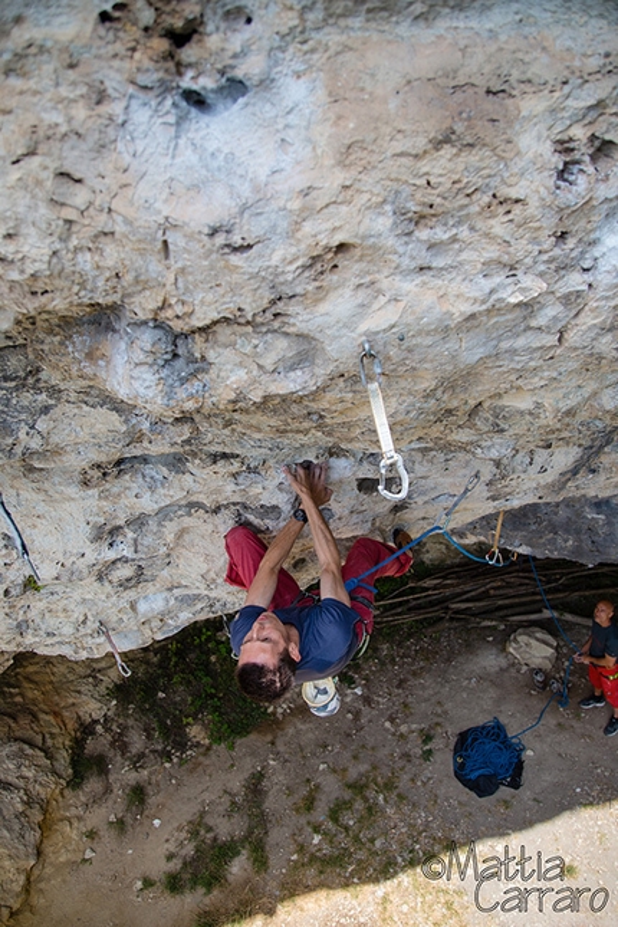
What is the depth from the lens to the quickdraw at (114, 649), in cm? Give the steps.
Opposite edges: (98, 622), (129, 677)
Actual size across the line of sight ~ 40.2 cm
Apparent size = sqrt((129 - 98)**2 + (677 - 622)**2) = 63 px
Focal length ~ 660 px
Distance = focal length * actual size / apparent size = 660 * 40.2 / 63 = 421.1 cm
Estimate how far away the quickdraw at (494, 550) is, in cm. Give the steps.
Opposite edges: (500, 511), (499, 566)
Actual size across the line of sight ~ 36.0 cm
Apparent size = sqrt((500 - 499)**2 + (566 - 511)**2) = 55 px
Distance = focal length * actual size / apparent size = 660 * 36.0 / 55 = 432.0 cm
